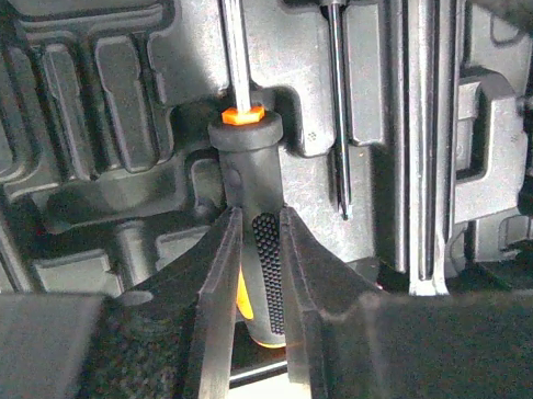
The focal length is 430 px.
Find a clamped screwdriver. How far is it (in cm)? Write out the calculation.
Pixel: (248, 134)
Edge pixels: (218, 120), (281, 120)
Span in pixels = 281 - 218 = 63 px
True span ≈ 2.0 cm
Distance = focal length · true span / span in pixels = 430 · 2.0 / 63 = 13.7 cm
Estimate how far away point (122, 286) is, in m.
0.147
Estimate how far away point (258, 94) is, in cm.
14.6
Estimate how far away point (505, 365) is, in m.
0.031
